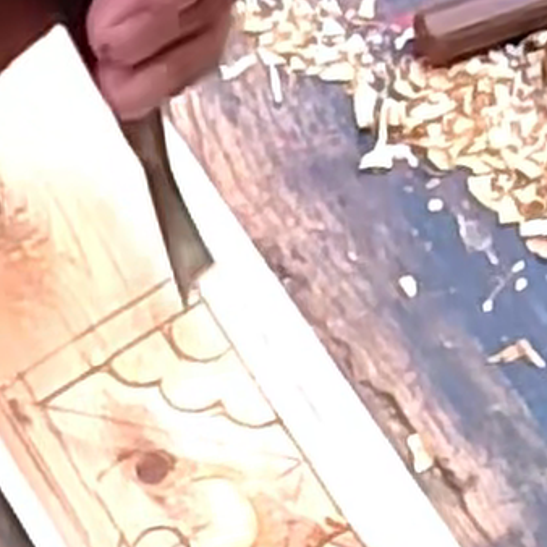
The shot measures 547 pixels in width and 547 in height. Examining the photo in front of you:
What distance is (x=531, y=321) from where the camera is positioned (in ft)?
1.252

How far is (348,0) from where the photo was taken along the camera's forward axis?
420 mm

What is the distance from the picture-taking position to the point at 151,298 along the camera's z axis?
1.194 ft

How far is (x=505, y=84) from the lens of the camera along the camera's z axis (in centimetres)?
40.4

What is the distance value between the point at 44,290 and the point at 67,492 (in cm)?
6.0

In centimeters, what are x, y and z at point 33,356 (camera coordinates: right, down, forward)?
(-6.9, 2.4, 36.5)

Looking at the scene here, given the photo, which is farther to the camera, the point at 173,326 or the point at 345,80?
the point at 345,80

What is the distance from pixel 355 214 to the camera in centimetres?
39.9

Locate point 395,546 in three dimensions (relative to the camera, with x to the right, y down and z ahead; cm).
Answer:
(3.4, 7.6, 33.9)

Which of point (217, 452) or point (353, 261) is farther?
point (353, 261)

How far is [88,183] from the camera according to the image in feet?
1.236

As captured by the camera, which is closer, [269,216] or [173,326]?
[173,326]

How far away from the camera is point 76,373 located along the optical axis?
0.362 metres

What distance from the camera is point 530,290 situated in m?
0.385

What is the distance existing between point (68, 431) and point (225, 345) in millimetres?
51

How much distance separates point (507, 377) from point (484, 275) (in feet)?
0.111

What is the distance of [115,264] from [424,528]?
0.118 metres

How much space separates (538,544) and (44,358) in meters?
0.156

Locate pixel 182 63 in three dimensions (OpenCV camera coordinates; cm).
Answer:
(-1.7, -3.9, 23.5)

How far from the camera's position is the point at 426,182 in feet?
1.309
